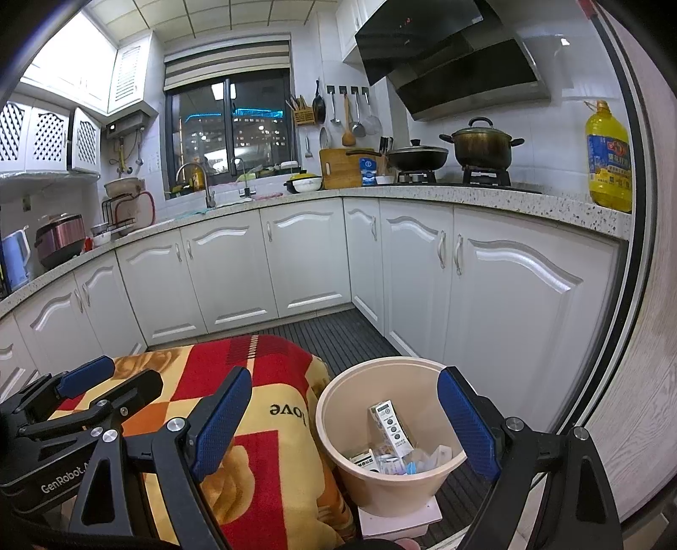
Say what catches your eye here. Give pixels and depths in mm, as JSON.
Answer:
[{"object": "trash", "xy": [392, 427], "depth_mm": 456}, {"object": "bin", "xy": [381, 487], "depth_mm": 292}]

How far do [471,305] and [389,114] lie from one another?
1.460 meters

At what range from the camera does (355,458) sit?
1.521 feet

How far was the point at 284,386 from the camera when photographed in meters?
0.349

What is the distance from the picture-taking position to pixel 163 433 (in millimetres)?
66

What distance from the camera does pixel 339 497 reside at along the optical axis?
1.083ft

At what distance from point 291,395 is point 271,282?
3.888 feet

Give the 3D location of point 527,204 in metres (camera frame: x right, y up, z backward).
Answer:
(0.342, 0.175, -0.362)

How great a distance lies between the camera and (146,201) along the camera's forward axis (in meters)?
1.446

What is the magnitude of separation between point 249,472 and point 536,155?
124.0cm

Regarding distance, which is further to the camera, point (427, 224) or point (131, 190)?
point (131, 190)

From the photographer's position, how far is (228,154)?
165.5 cm

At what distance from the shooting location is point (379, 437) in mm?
488

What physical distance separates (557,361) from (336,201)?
1.305m

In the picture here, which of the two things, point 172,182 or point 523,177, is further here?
point 172,182

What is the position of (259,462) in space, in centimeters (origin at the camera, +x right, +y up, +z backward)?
(-8.8, -17.6, -23.4)

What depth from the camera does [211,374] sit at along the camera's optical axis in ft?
1.236

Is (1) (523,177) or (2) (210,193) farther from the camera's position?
(2) (210,193)
